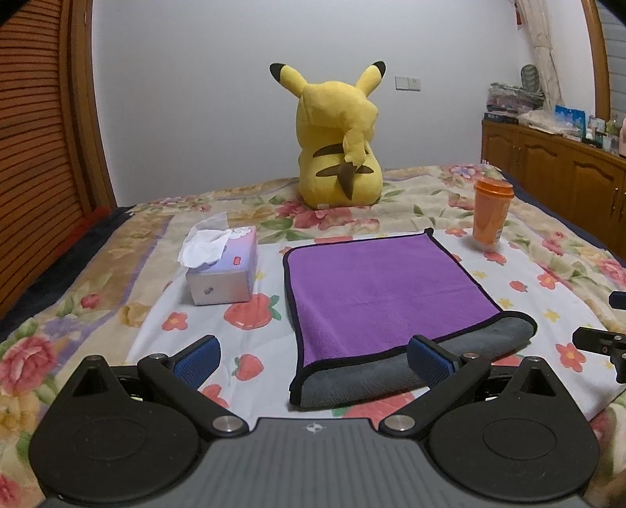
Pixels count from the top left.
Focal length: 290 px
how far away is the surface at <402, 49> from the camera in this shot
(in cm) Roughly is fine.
134
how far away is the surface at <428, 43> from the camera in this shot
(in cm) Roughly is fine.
131
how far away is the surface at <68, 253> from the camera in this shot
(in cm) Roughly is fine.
52
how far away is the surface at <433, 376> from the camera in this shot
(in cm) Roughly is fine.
11
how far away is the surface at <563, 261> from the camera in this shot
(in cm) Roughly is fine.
46
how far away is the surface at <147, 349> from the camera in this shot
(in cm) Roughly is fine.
32
